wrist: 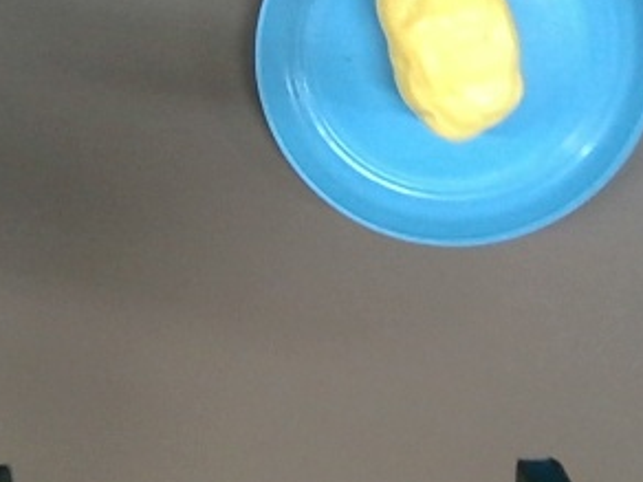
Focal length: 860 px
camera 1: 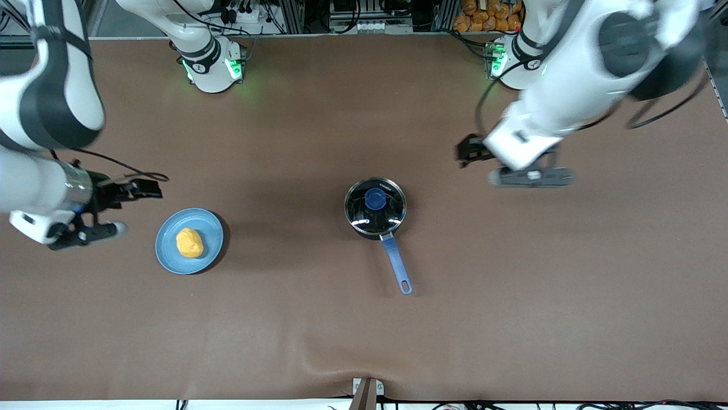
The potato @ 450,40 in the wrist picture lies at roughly 38 cm from the camera.
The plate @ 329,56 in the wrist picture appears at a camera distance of 43 cm.
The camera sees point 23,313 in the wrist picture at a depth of 53 cm.
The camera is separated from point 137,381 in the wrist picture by 55 cm.
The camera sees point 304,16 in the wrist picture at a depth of 42 cm.
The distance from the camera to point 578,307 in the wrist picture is 49 cm.
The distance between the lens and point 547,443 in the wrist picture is 53 cm.
